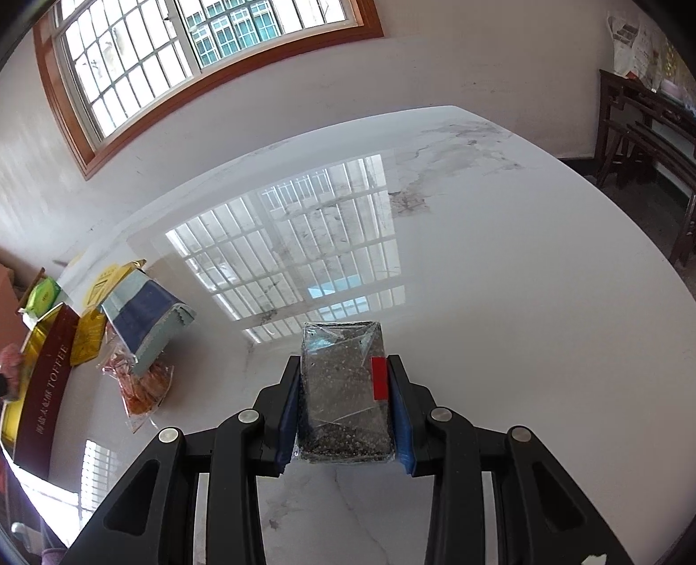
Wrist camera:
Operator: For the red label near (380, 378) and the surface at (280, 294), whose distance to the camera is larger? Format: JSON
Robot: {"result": "surface at (280, 294)"}
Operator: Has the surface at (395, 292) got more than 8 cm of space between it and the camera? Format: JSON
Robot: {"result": true}
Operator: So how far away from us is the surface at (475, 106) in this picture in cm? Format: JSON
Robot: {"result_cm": 98.0}
